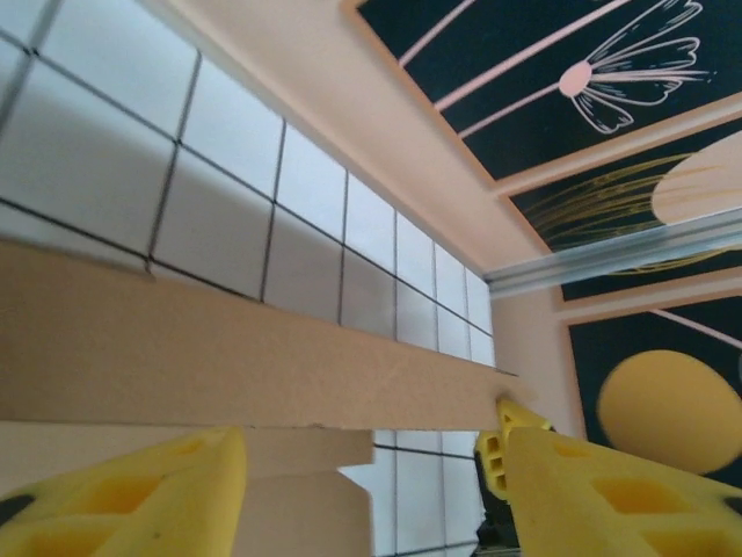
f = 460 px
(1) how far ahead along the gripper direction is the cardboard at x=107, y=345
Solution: 3.5 cm
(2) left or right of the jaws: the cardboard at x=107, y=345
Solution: left
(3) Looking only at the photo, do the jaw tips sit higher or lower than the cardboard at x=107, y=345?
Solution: lower
